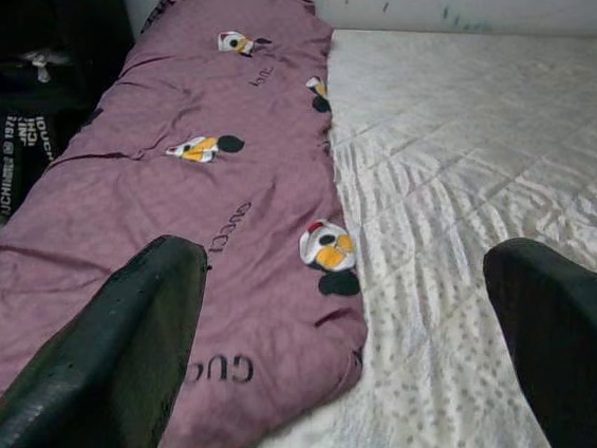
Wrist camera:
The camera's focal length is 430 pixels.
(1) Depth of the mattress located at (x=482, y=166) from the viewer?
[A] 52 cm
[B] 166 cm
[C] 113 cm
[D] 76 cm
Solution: D
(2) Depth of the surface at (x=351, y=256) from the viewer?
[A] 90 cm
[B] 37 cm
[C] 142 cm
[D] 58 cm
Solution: D
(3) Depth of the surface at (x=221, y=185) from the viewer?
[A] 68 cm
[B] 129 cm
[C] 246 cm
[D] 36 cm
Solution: A
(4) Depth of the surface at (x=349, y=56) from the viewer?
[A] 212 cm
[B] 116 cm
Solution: B
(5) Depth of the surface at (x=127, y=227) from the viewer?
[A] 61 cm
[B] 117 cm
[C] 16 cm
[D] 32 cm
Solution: A
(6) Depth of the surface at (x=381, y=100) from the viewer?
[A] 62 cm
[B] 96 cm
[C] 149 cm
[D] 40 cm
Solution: B
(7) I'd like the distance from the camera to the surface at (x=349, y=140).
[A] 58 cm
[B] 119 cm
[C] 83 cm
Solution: C
